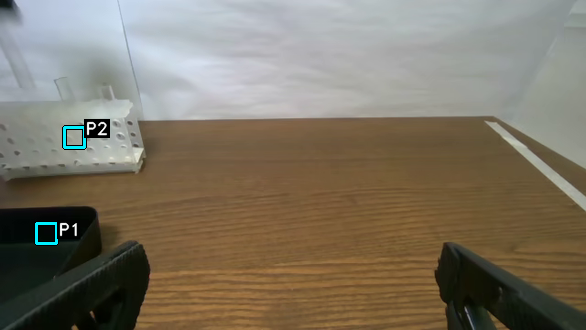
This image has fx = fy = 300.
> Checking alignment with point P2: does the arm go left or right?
left
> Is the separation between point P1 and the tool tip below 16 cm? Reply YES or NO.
NO.
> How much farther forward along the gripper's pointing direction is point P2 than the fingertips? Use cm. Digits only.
27.0
